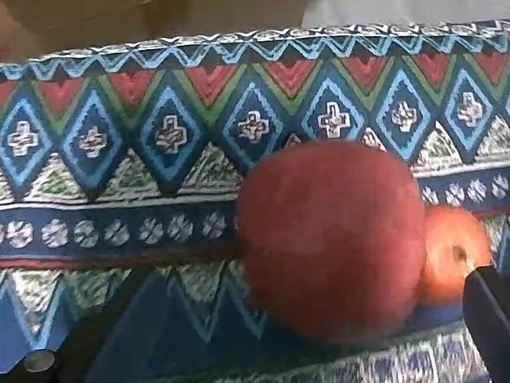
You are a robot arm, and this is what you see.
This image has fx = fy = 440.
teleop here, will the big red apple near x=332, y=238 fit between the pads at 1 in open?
no

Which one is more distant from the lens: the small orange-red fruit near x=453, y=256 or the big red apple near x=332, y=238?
small orange-red fruit

